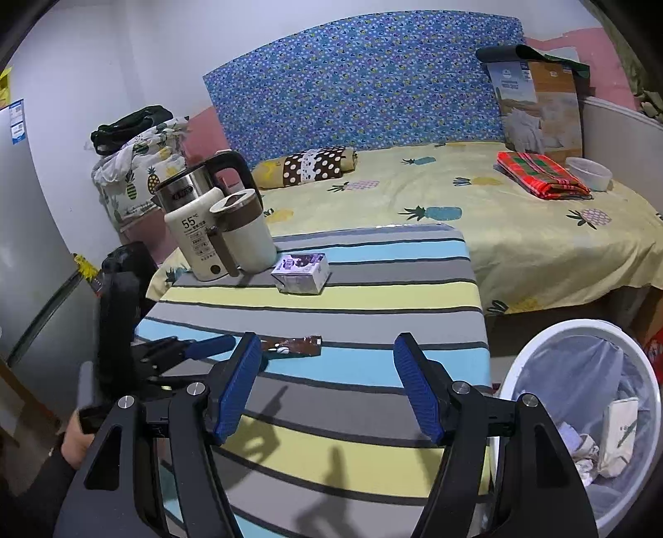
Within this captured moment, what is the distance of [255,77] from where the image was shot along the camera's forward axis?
43.18 inches

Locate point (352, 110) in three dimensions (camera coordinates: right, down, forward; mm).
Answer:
(146, -867, 1148)

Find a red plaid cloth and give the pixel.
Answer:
(543, 176)

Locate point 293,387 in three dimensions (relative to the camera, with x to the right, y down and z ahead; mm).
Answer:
(-31, 115, 240)

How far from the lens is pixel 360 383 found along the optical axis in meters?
0.226

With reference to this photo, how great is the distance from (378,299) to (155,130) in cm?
123.3

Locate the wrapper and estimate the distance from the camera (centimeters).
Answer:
[292, 345], 27.9 centimeters

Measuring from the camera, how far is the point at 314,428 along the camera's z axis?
198mm

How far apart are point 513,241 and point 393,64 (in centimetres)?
111.3

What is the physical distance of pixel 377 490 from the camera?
138mm

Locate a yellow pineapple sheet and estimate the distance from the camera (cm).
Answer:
(497, 231), 46.1 cm

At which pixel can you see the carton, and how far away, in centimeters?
[302,273], 33.8 centimeters

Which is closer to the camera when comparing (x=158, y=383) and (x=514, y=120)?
(x=158, y=383)

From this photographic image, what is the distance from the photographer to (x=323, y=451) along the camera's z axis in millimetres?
178

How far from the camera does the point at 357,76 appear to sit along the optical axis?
1016mm

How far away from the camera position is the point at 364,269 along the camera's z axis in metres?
0.367

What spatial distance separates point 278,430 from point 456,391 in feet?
0.624

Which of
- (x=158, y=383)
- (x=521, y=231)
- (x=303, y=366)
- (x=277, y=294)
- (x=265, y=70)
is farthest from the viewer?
(x=265, y=70)

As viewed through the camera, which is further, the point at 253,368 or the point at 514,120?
the point at 514,120

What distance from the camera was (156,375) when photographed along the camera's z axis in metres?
0.158

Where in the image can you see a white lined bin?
(580, 414)

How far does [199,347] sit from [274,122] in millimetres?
1413
